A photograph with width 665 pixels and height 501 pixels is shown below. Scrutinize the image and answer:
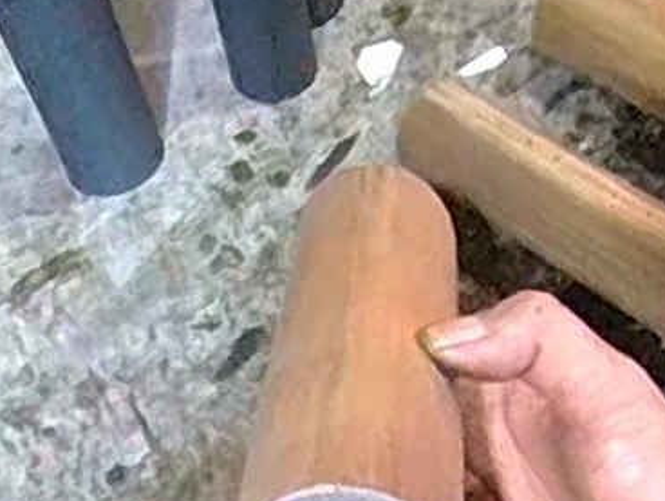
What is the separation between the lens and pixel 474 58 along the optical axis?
2.117ft

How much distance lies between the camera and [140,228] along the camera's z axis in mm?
605

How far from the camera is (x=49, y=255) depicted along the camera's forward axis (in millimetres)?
603

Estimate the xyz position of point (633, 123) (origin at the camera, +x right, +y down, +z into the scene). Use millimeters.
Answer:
(153, -64, 584)

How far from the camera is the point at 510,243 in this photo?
546mm

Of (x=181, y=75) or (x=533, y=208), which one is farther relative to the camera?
(x=181, y=75)

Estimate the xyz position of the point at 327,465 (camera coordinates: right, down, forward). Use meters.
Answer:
(-0.001, 0.047, 0.260)

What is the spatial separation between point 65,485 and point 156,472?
3.9 centimetres

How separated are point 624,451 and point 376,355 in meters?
0.07

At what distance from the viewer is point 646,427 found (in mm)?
307

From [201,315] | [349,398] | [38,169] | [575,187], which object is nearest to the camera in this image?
[349,398]

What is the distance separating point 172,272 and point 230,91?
0.13 meters

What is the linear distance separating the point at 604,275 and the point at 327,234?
18.2cm

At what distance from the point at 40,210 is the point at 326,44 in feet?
0.60

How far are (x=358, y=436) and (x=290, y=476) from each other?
0.02 metres

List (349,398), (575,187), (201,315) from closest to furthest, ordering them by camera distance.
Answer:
(349,398), (575,187), (201,315)

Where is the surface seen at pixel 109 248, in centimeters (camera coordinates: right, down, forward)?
(-11.1, -0.1, 59.9)

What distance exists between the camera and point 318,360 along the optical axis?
297 mm

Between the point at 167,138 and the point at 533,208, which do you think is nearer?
the point at 533,208

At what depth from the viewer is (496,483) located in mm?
353

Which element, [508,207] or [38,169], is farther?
[38,169]

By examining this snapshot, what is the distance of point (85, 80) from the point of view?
564mm

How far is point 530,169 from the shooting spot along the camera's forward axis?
0.51 meters
